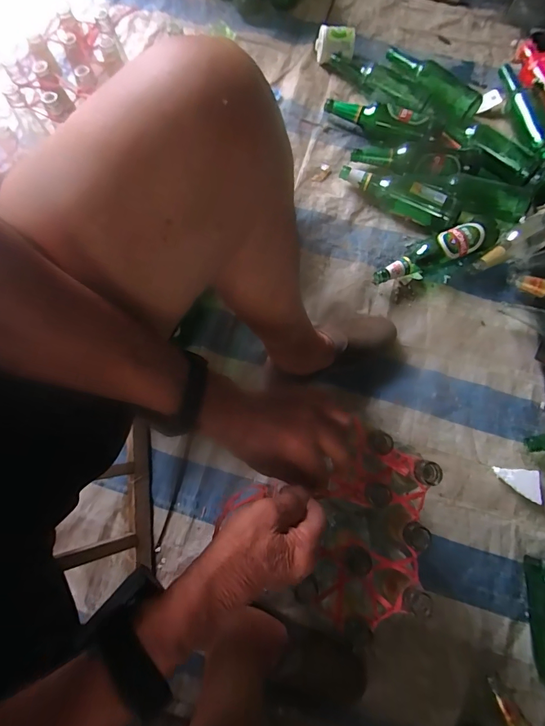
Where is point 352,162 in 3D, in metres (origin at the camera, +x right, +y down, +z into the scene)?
(0.184, -0.461, 0.840)

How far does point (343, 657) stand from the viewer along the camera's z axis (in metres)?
0.57

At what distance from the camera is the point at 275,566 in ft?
0.94

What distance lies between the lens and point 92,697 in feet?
0.70

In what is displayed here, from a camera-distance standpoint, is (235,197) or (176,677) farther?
(176,677)

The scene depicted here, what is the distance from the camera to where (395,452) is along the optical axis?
0.43 metres

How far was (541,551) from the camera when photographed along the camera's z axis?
0.65 meters

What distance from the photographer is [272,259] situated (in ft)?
1.27

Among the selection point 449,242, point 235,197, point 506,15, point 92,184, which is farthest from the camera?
point 506,15

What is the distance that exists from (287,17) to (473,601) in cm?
137.5

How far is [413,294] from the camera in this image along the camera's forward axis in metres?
0.76

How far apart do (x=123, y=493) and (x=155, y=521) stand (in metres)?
0.08

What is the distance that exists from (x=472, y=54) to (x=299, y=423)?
1.20m

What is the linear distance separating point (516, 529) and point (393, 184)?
71.2 cm

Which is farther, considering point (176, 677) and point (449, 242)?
point (449, 242)

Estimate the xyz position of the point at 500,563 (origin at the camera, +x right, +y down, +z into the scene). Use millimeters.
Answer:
(387, 340, 621)

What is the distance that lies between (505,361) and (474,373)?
8.0 centimetres

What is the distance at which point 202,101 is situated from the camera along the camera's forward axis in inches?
9.40

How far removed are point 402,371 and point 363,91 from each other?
0.73m

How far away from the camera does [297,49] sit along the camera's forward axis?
94.7 cm

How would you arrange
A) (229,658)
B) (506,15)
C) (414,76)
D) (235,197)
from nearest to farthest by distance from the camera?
1. (235,197)
2. (229,658)
3. (414,76)
4. (506,15)

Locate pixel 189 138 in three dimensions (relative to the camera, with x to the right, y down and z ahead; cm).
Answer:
(-5.5, -14.8, 24.2)

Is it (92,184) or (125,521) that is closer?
(92,184)
